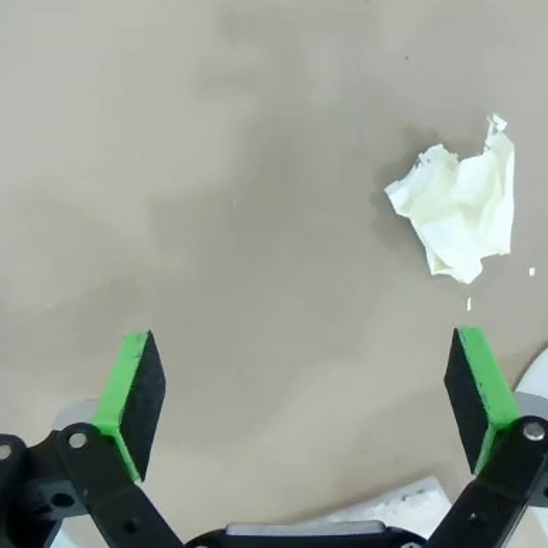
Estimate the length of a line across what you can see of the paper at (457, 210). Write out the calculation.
Real size ~ 6.3 cm
Edge pixels: (418, 233), (513, 178)
Size in the image = sqrt((513 - 418)**2 + (233 - 178)**2) = 110 px
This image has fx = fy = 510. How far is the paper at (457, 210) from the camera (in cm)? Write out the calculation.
Depth = focal length * real size / size in the image = 510 * 6.3 / 110 = 29.2 cm
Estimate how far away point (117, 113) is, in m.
0.254
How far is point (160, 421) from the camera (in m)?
0.308
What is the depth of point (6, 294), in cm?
27.0
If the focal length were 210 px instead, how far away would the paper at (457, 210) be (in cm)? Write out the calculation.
Depth = focal length * real size / size in the image = 210 * 6.3 / 110 = 12.0 cm
